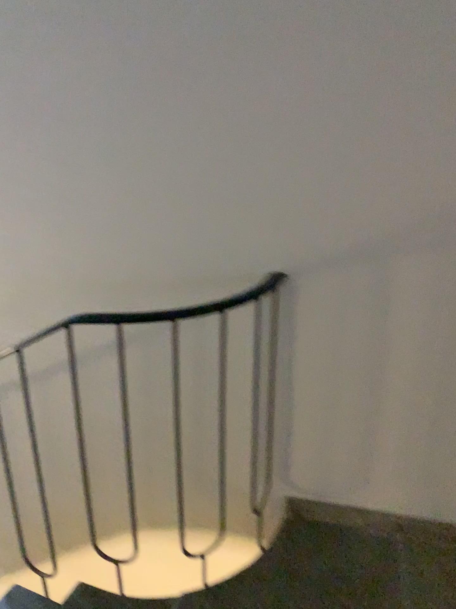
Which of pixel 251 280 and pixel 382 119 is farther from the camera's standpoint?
pixel 251 280

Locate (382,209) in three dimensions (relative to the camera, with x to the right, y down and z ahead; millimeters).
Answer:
(435, -247, 1412)

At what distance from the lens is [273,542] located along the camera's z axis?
175 centimetres

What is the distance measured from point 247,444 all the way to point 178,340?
1.50 ft

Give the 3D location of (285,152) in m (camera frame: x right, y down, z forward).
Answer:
(0.16, -0.41, 1.42)

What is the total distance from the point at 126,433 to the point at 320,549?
0.82 metres

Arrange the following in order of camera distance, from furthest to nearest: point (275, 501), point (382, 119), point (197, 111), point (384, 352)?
point (275, 501)
point (384, 352)
point (197, 111)
point (382, 119)

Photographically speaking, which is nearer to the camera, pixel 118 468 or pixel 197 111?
pixel 197 111

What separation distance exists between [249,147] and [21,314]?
1.02 metres

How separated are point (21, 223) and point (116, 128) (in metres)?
0.49

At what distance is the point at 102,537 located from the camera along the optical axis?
2.12 metres

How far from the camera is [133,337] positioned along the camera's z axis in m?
1.76

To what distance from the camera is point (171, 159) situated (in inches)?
59.3

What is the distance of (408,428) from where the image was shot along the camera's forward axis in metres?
1.63

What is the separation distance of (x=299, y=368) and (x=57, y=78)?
45.8 inches

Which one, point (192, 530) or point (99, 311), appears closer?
point (99, 311)

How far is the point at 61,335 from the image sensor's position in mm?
1767

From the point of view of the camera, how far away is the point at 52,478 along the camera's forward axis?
207 cm

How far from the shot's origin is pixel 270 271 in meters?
1.56

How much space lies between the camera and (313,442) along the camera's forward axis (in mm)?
1727

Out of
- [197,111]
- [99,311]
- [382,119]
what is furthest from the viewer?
[99,311]

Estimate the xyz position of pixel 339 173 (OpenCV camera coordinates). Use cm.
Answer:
(31, -35, 141)

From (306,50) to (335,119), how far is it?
190mm
